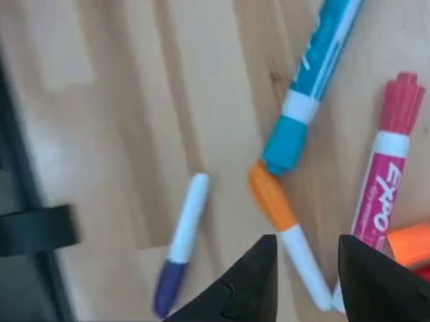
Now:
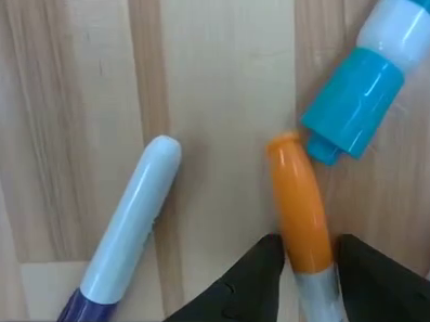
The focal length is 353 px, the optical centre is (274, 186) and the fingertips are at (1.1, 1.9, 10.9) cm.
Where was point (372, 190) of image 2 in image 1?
[312, 183]
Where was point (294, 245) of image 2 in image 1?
[271, 218]
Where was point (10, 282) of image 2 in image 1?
[133, 260]
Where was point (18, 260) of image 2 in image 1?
[137, 248]
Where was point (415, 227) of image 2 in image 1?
[342, 200]
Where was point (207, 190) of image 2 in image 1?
[224, 197]
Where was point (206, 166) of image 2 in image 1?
[221, 186]
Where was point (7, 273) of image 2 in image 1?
[131, 255]
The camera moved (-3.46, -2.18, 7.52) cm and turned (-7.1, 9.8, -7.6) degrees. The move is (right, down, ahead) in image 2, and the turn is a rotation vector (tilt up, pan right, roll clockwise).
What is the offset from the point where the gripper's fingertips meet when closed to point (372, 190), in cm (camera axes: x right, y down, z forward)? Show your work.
In image 1: (312, 183)
Lens distortion: small
With the camera's turn undone = (312, 183) rotated by (7.1, -9.8, 7.6) degrees = (255, 140)
Disparity in x = 255 - 372 = -117 px
Pixels from centre = 255 - 274 = -19 px
Depth = (focal length * move right - pixels from centre * move ahead) / disparity = (353 * (-3.46) - (-19) * 7.52) / (-117) = (-1221.38 - (-142.88)) / (-117) = -1078.5 / (-117) = 9.2 cm
Right of the camera = (x - centre x) * depth / focal length = (372 - 274) * 9.2 / 353 = 2.6 cm
Down from the camera = (y - centre y) * depth / focal length = (190 - 186) * 9.2 / 353 = 0.1 cm
Offset = (right, down, depth) - fingertips = (2.6, 0.1, 9.2) - (1.1, 1.9, 10.9) = (1.5, -1.8, -1.7) cm
Between the fingers? no
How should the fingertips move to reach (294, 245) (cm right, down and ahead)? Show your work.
In image 1: (271, 218)
Lens distortion: small
With the camera's turn undone = (271, 218) rotated by (7.1, -9.8, 7.6) degrees = (209, 170)
Disparity in x = 209 - 294 = -85 px
Pixels from centre = 209 - 274 = -65 px
Depth = (focal length * move right - pixels from centre * move ahead) / disparity = (353 * (-3.46) - (-65) * 7.52) / (-85) = (-1221.38 - (-488.8)) / (-85) = -732.58 / (-85) = 8.6 cm
Right of the camera = (x - centre x) * depth / focal length = (294 - 274) * 8.6 / 353 = 0.5 cm
Down from the camera = (y - centre y) * depth / focal length = (245 - 186) * 8.6 / 353 = 1.4 cm
Offset = (right, down, depth) - fingertips = (0.5, 1.4, 8.6) - (1.1, 1.9, 10.9) = (-0.6, -0.5, -2.3) cm
Between the fingers? maybe
